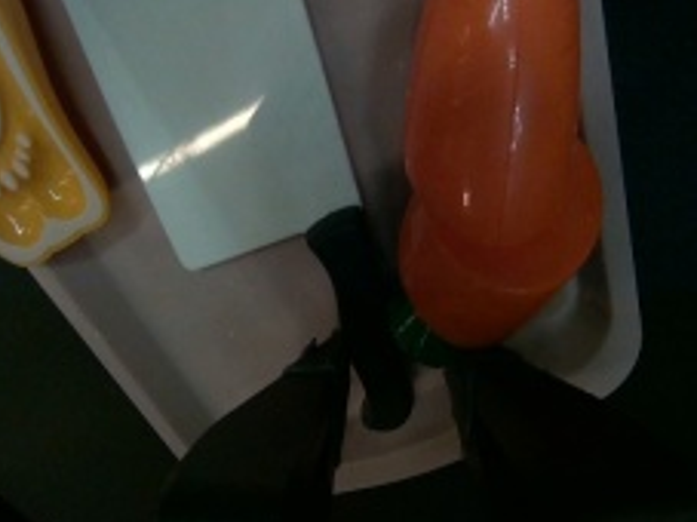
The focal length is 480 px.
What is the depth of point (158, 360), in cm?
15.1
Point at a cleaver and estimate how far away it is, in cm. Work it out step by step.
Location: (191, 23)
Endpoints: (102, 91), (304, 10)
Size in the image = √((304 - 102)² + (91 - 10)²) = 218 px
Real size ≈ 4.9 cm
Distance from the camera = focal length · real size / size in the image = 480 · 4.9 / 218 = 10.8 cm
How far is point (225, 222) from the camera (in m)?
0.124
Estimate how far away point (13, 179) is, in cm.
10.5
